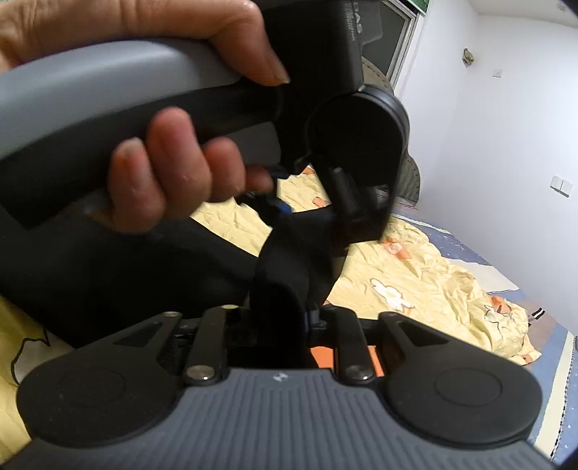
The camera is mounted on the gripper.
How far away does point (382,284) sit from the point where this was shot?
I'd say 0.35 meters.
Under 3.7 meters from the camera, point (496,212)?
yes
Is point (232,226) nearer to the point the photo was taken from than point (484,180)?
yes
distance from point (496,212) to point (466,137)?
Approximately 0.73 meters.
